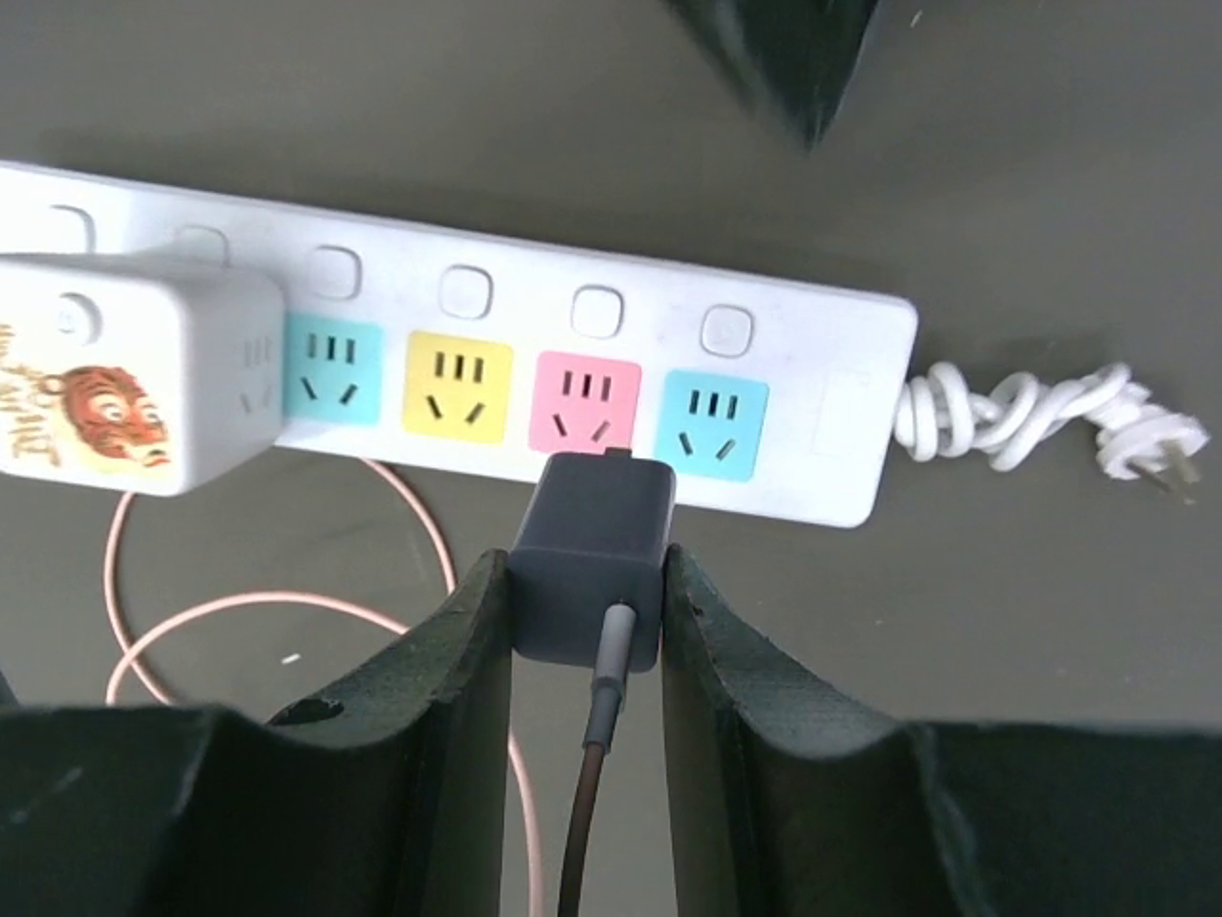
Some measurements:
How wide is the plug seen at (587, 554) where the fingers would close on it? 0.027 metres or so.
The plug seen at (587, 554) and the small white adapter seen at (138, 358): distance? Around 0.131 metres.
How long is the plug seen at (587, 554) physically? It measures roughly 0.042 metres.
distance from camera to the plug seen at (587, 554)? The depth is 0.129 metres.
